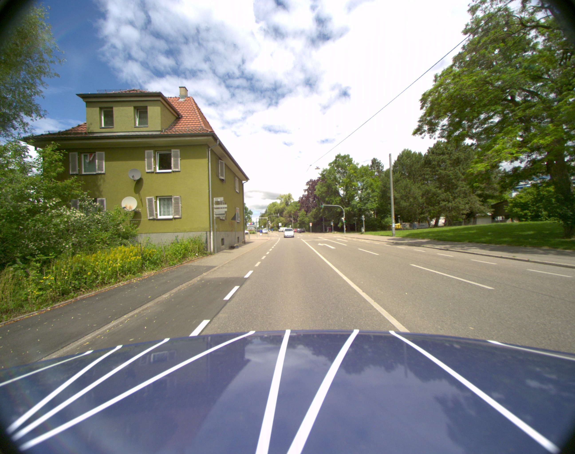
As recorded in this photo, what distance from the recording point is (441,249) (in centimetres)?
1245

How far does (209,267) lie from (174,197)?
5467 millimetres

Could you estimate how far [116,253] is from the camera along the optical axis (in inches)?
264

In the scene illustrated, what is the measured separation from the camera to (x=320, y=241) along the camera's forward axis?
23069 millimetres

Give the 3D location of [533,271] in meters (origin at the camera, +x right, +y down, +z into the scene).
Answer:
(8.25, 1.43, 6.82)

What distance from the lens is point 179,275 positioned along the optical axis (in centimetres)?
737

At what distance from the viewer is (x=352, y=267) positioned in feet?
26.7

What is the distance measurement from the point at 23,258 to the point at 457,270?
12.3 m

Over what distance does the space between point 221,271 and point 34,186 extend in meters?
5.76

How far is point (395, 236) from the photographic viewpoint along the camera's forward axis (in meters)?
23.9

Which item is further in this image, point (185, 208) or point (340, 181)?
point (340, 181)

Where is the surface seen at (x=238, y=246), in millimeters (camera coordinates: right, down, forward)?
(-3934, 1359, 15949)

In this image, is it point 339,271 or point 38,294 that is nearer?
point 38,294

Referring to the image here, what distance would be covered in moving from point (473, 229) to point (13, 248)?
3144 cm

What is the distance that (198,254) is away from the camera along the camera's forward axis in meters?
10.8

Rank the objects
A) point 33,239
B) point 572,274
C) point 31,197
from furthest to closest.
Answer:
point 572,274 > point 31,197 > point 33,239

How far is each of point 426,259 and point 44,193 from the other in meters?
13.9

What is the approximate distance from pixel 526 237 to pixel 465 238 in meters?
3.21

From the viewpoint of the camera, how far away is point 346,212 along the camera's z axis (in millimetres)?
45293

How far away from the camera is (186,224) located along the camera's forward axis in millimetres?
11778

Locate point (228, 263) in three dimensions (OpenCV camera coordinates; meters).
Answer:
(-3.01, 1.69, 10.08)

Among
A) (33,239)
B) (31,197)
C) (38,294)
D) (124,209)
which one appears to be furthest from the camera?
(124,209)

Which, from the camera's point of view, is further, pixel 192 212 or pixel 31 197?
pixel 192 212
